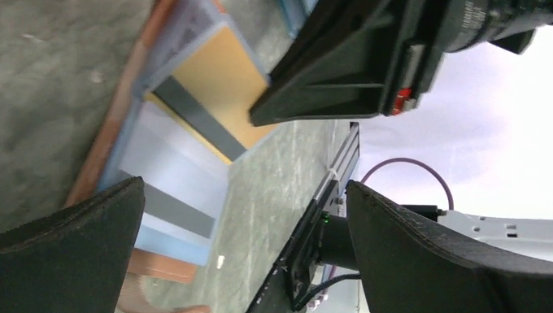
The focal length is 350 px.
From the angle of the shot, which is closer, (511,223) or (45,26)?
(45,26)

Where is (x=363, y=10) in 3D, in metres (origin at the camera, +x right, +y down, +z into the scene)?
(0.043, -0.073, 0.175)

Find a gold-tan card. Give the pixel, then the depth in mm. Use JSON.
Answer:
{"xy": [227, 82], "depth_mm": 187}

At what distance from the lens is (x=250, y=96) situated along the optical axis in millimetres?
202

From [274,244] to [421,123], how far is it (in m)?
0.414

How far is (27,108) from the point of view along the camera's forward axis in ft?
0.394

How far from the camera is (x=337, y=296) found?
2.137 feet

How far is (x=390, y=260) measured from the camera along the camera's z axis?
101 mm

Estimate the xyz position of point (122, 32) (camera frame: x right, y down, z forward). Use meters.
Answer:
(-0.071, -0.057, 0.155)

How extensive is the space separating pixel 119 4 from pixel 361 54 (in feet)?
0.423

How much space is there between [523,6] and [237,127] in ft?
0.593

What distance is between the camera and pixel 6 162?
0.379 feet

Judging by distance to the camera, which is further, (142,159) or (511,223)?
(511,223)

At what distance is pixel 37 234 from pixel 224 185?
5.73 inches

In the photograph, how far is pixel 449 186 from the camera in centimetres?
67.0

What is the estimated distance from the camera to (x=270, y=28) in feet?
0.974

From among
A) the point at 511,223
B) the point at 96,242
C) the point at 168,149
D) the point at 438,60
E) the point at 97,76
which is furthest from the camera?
the point at 511,223

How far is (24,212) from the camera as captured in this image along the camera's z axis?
0.123m
